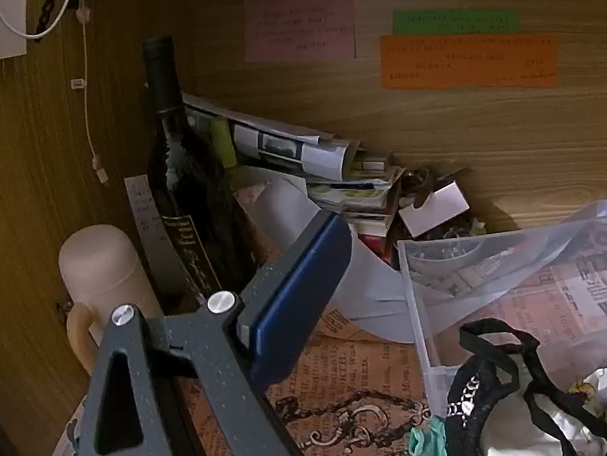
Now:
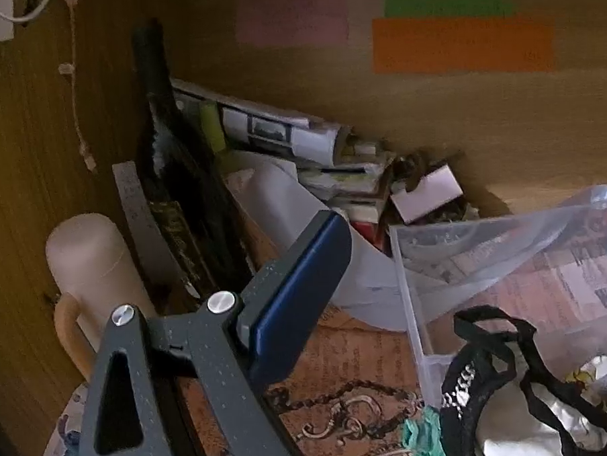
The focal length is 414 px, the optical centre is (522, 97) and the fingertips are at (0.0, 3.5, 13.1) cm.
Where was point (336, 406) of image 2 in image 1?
[344, 415]
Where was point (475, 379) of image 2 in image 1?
[480, 389]
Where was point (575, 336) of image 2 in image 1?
[579, 348]
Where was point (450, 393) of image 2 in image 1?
[456, 403]
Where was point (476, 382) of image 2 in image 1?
[480, 392]
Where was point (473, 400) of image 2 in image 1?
[477, 409]
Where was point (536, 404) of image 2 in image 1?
[538, 414]
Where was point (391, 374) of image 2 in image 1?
[398, 384]
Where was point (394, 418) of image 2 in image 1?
[401, 426]
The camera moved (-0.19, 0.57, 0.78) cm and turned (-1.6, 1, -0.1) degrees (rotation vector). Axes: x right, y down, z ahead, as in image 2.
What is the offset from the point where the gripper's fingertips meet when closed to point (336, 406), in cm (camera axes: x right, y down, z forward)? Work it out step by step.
In image 1: (344, 415)
Lens distortion: too large to triangulate
Depth by eye ≈ 22.2 cm
Right of the camera ≈ -14.0 cm
Down from the camera ≈ 23.2 cm
From the fingertips = (right, down, depth) - fingertips = (-14.0, 23.2, 22.2) - (0.0, 3.5, 13.1) = (-14.0, 19.7, 9.1) cm
Between the fingers? no
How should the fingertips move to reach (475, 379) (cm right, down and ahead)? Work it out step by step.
In image 1: (480, 389)
Lens distortion: too large to triangulate
Depth by eye ≈ 17.2 cm
Right of the camera ≈ -2.4 cm
Down from the camera ≈ 14.2 cm
From the fingertips = (right, down, depth) - fingertips = (-2.4, 14.2, 17.2) - (0.0, 3.5, 13.1) = (-2.4, 10.7, 4.1) cm
Between the fingers? no
